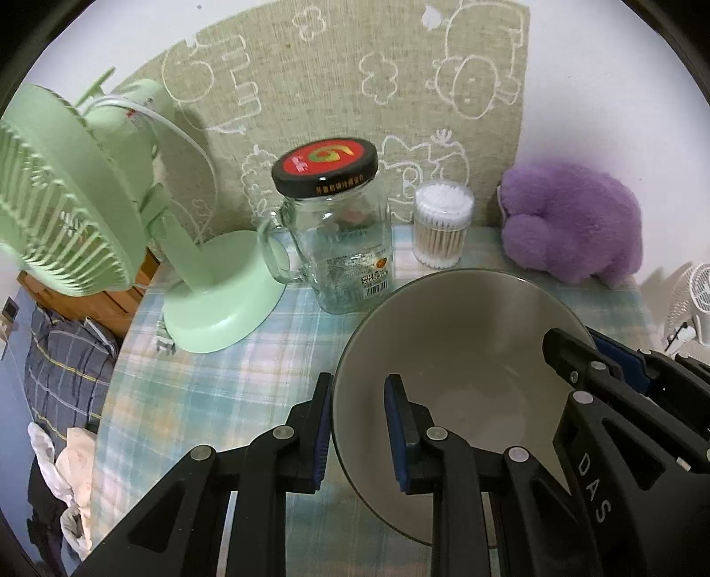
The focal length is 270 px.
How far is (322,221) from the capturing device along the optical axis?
0.167 m

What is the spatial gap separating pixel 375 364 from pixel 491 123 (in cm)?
26.1

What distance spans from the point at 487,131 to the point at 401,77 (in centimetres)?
10.3

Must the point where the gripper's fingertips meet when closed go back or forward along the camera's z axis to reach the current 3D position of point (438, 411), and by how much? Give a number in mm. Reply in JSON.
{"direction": "forward", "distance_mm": 21}

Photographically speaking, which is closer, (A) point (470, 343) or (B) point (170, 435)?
(A) point (470, 343)

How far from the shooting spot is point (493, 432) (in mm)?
141

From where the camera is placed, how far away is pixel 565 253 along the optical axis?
0.213m

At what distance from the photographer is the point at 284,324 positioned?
0.257 metres

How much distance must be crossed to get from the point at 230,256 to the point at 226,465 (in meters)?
0.275

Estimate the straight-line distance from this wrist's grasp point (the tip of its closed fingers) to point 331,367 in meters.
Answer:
0.099

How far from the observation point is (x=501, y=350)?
142 millimetres

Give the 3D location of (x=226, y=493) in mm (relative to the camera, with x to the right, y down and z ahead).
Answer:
(-40, 56, 63)

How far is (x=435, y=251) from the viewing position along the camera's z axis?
0.255 m

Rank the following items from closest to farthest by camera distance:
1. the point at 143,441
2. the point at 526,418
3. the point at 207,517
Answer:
the point at 207,517, the point at 526,418, the point at 143,441

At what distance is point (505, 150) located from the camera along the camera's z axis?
226 millimetres

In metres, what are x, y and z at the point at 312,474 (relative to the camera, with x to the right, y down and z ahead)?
(-0.013, 0.046, 0.065)

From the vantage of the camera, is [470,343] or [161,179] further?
[161,179]

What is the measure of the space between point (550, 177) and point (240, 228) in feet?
1.264

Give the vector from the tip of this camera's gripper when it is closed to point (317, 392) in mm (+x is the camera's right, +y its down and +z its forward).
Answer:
(-15, -3, -29)

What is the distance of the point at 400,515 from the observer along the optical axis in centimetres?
8.4

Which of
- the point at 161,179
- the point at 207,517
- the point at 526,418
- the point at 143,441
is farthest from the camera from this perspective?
the point at 161,179

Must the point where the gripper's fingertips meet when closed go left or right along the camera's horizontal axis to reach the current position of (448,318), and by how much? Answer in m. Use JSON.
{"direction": "right", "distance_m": 0.049}

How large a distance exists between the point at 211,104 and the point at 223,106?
15 millimetres

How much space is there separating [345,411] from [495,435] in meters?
0.104

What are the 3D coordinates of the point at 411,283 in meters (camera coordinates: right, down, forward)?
(0.025, -0.012, 0.128)

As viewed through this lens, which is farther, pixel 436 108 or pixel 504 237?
pixel 504 237

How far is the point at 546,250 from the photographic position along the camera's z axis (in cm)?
22.1
